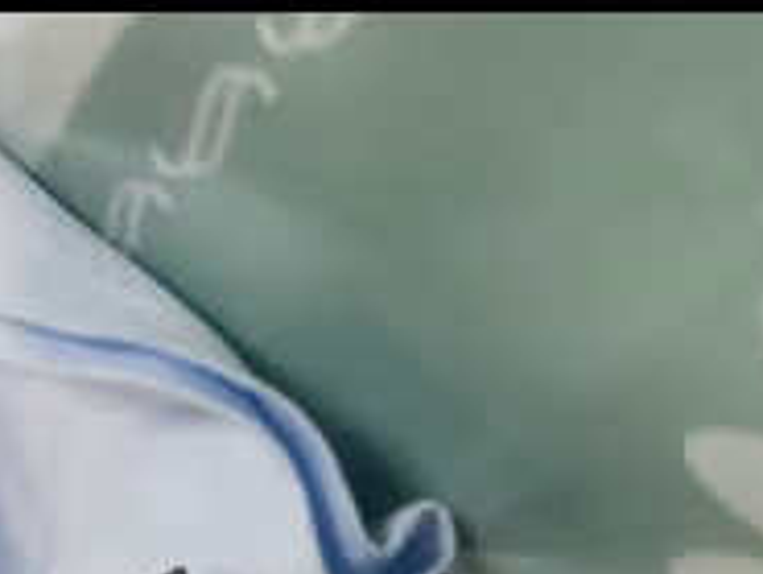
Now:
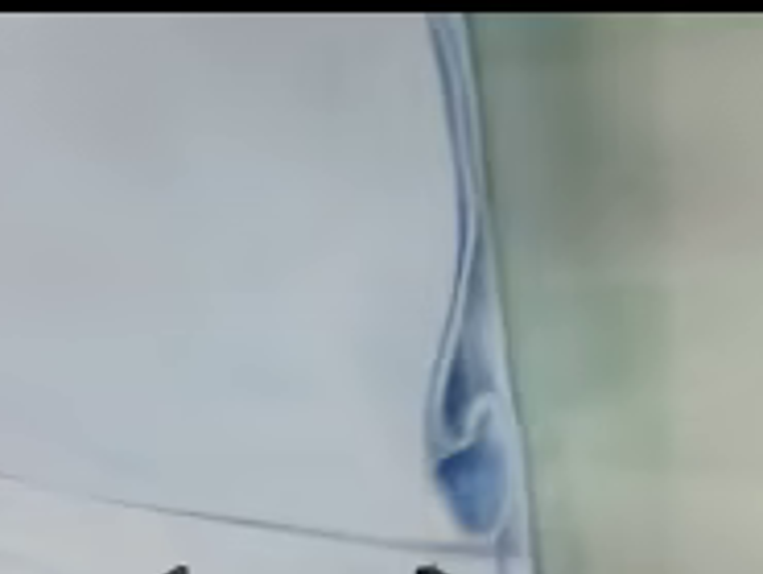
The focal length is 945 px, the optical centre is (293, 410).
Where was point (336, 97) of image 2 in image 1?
out of view
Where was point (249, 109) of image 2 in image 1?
out of view
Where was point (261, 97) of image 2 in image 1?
out of view
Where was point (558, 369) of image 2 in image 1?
out of view
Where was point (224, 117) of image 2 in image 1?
out of view
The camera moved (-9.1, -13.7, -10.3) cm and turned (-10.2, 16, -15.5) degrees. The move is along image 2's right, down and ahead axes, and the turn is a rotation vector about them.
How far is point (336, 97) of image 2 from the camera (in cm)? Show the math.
Same point in image 1: out of view, so can't triangulate
Depth by eye ≈ 19.8 cm
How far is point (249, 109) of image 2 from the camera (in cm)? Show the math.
Same point in image 1: out of view, so can't triangulate
Depth by eye ≈ 21.2 cm
